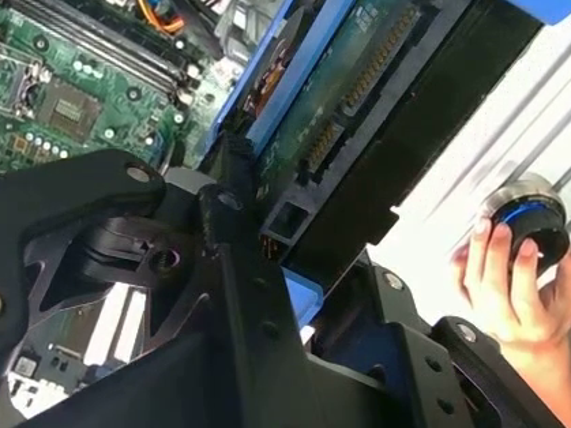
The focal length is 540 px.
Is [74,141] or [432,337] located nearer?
[432,337]

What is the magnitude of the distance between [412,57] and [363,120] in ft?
0.046

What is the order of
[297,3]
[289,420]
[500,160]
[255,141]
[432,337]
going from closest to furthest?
[289,420] < [432,337] < [255,141] < [297,3] < [500,160]

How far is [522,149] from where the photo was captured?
1.527 ft

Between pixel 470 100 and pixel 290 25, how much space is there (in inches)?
3.09

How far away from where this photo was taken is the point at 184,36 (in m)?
0.383

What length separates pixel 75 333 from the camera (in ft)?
1.339

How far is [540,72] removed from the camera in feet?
1.419

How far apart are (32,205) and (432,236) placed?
0.459 meters

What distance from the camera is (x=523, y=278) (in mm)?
441

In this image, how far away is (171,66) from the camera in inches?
15.31

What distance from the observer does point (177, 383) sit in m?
0.074

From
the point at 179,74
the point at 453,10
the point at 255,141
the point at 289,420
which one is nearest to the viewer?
the point at 289,420

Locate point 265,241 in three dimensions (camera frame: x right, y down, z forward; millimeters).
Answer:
(-5, 6, 116)

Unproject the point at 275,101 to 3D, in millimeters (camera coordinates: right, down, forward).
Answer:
(-3, -29, 141)

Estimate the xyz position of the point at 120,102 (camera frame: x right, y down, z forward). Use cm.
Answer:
(-12.7, -8.5, 40.8)

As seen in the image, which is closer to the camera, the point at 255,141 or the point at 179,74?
the point at 255,141

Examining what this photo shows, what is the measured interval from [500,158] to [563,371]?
241 millimetres

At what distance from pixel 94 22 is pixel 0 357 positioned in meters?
0.358

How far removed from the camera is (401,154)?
0.349ft

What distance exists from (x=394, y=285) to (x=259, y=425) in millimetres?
68

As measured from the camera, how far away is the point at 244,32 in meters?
0.374

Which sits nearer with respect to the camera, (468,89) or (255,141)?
(468,89)
